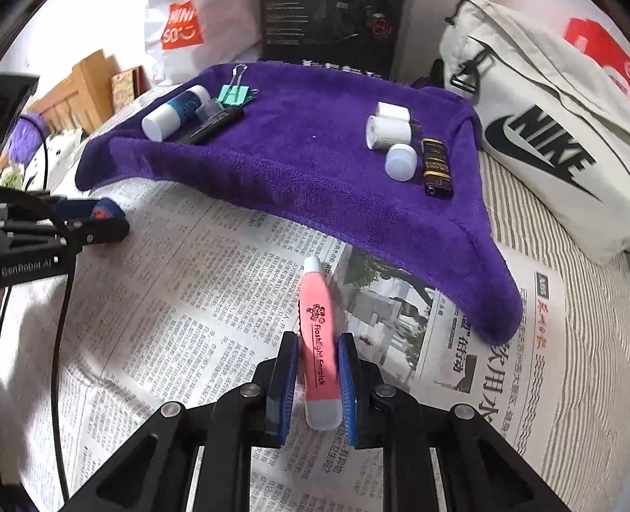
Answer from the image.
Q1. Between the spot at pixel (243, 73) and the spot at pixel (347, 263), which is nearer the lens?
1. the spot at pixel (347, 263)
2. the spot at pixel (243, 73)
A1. 1.

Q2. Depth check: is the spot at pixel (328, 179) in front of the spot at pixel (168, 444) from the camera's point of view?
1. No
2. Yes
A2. 1.

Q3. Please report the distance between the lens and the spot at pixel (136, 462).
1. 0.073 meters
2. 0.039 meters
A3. 2.

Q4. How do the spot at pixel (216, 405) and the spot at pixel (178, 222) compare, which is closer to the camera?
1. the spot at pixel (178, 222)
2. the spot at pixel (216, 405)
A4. 2.

